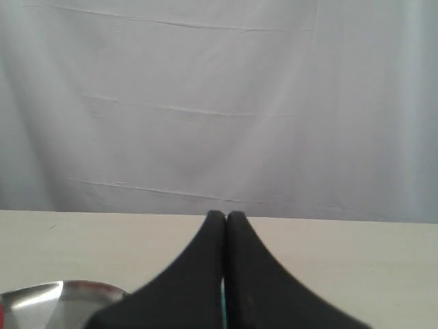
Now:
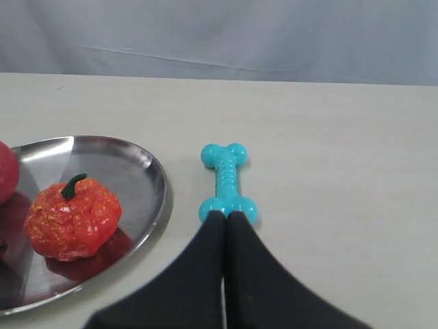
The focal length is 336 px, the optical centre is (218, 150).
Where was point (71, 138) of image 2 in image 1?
[60, 283]
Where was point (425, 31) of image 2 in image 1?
[392, 168]
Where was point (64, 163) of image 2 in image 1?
[50, 311]
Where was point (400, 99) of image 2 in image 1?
[378, 235]
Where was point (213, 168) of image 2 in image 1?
hidden
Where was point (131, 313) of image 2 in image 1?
on the gripper
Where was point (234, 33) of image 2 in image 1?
[221, 169]
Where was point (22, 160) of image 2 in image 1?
[9, 307]
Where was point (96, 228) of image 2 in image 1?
out of view
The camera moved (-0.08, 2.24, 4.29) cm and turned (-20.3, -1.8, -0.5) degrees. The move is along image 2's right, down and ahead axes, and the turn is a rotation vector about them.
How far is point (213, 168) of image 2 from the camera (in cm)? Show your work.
In image 1: hidden, so can't triangulate
Depth ~ 43.8 cm
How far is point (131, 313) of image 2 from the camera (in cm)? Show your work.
In image 1: it moves with the camera, so can't triangulate
Depth ~ 5.6 cm
